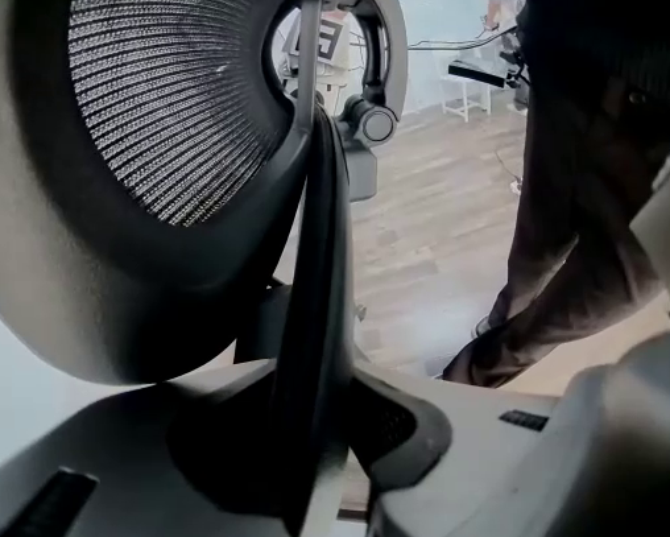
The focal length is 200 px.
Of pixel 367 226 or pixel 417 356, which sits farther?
pixel 367 226

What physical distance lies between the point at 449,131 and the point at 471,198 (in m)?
0.969

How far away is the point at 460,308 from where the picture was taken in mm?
953

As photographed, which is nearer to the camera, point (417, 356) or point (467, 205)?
point (417, 356)

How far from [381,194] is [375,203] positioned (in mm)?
109

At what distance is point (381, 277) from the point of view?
3.942 ft

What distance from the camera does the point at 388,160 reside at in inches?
66.75

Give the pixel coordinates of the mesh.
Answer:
(172, 67)

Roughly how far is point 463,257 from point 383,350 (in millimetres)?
686

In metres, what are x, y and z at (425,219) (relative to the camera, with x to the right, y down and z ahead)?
(0.610, -0.320, 1.268)

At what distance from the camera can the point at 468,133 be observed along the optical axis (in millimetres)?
1483

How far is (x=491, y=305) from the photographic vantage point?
2.942ft

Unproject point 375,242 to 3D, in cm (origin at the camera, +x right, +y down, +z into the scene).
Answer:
(27.5, -17.8, 134.0)

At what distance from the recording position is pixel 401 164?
1607 millimetres

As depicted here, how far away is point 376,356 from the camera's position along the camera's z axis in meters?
1.009

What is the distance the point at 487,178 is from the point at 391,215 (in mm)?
796

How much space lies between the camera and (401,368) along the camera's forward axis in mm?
937

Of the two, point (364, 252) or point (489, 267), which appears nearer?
point (489, 267)
